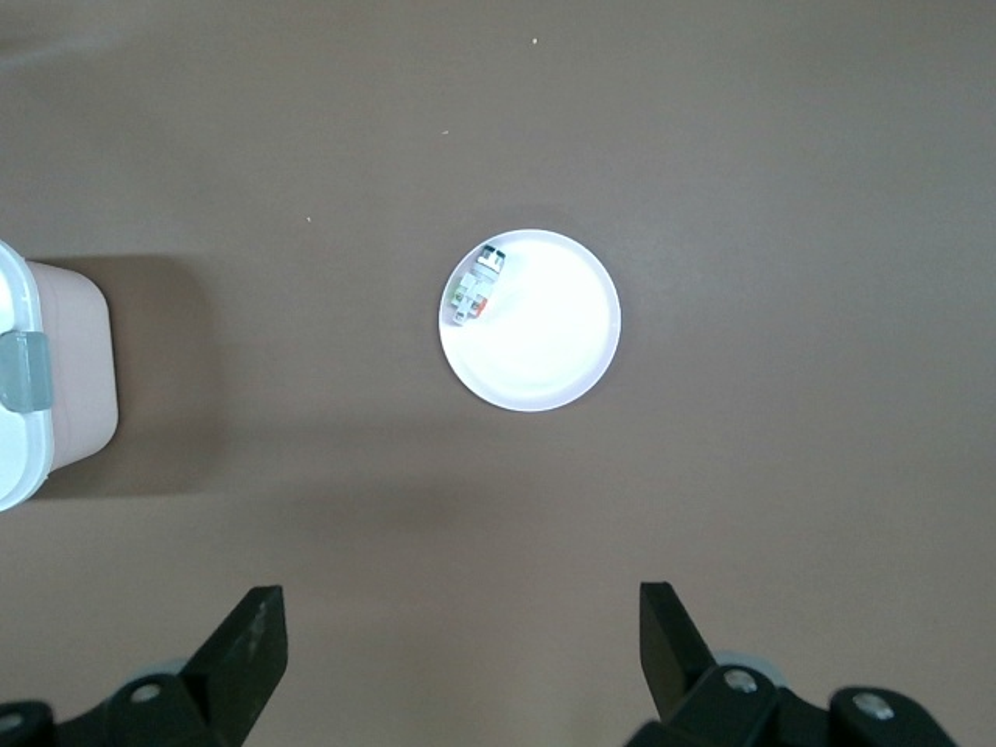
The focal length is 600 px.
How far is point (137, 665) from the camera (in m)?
0.667
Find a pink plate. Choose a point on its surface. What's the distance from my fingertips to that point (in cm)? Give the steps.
Where the fingertips would meet: at (461, 595), depth ≈ 16.4 cm
Pink plate: at (543, 350), depth ≈ 63.0 cm
Ahead = object depth − fingertip depth = 63.0 − 16.4 = 46.6 cm
Right of the fingertips ≈ 5.5 cm
Down from the fingertips ≈ -8.6 cm
Straight-line distance = √(ahead² + right² + down²) = √(46.6² + 5.5² + (-8.6)²) = 47.7 cm
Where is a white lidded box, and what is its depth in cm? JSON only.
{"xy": [47, 391], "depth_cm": 49.6}
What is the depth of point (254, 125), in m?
0.620
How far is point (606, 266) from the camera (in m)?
0.624
